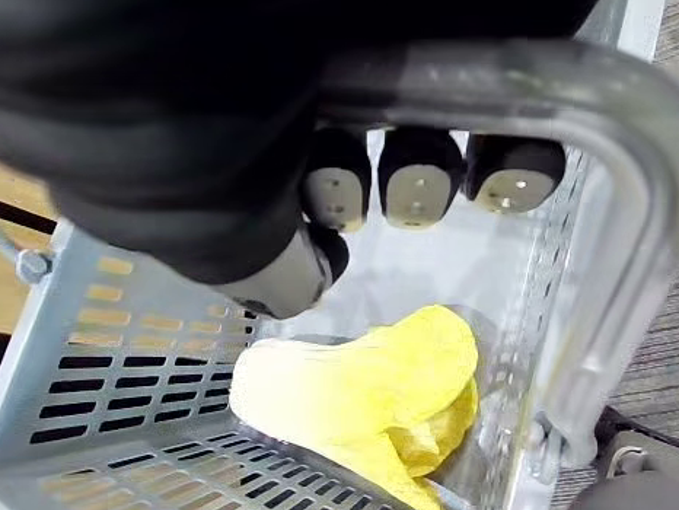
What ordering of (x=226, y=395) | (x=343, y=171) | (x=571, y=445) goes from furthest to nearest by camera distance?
(x=226, y=395) → (x=571, y=445) → (x=343, y=171)

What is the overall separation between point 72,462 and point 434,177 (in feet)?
0.97

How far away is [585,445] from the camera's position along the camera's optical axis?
4.71 inches

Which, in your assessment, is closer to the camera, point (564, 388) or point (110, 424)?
point (564, 388)

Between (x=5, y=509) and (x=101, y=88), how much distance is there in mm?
266

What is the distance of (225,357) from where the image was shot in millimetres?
379

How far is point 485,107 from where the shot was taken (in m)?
0.06

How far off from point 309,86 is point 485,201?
49mm

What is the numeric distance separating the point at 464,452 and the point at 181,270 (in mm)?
303

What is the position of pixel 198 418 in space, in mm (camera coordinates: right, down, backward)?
(-112, 130, -350)

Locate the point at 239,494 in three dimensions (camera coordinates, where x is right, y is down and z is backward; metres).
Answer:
(-0.063, 0.152, -0.282)

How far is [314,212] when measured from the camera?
9.7cm

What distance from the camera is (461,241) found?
34.4cm

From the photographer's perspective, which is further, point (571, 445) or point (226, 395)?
point (226, 395)

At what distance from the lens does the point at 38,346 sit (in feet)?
0.83

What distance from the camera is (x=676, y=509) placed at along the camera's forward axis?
18.3cm

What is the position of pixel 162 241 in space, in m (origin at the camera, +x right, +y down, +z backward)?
(-0.027, -0.002, -0.067)

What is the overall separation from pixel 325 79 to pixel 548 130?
33 millimetres

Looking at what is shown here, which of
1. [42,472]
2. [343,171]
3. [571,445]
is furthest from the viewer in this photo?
[42,472]

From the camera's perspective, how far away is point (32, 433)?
10.35 inches

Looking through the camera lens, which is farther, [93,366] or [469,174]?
[93,366]

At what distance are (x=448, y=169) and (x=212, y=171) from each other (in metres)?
0.05

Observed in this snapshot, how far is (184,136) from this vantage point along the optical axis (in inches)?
2.09
